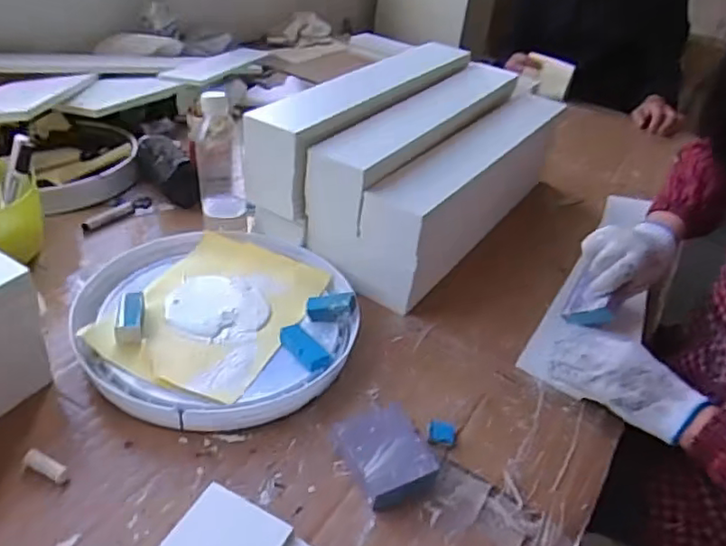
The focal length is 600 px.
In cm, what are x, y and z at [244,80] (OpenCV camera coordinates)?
(-25.6, -41.4, 128.9)

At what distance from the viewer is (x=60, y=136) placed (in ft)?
3.418

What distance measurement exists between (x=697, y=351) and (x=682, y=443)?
0.188 metres

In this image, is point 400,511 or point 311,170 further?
point 311,170

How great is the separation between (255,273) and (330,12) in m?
1.716

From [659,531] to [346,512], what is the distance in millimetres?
441

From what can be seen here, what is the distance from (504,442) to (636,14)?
1.406 meters

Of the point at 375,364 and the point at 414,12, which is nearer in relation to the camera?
the point at 375,364

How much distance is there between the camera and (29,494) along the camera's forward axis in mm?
518

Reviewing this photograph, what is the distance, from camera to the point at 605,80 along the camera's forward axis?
5.494 feet

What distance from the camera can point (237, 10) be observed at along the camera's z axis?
208.2 cm

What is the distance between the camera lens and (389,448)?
1.831 feet

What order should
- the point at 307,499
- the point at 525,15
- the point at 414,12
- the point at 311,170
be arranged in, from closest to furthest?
the point at 307,499
the point at 311,170
the point at 525,15
the point at 414,12

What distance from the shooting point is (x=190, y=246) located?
77.4 centimetres

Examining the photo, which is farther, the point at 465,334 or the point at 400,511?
the point at 465,334

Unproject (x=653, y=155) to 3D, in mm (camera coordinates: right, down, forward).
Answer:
(672, -273, 1386)

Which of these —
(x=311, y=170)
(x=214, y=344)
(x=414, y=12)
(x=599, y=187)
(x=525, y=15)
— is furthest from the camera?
(x=414, y=12)

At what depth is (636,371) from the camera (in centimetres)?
63.9

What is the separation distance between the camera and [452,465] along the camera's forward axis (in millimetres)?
587

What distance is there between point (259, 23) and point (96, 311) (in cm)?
171.7

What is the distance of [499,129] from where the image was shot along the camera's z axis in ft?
3.200

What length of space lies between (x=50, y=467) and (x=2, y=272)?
0.581 feet

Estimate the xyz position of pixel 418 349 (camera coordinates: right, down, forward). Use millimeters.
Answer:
(66, 91, 716)
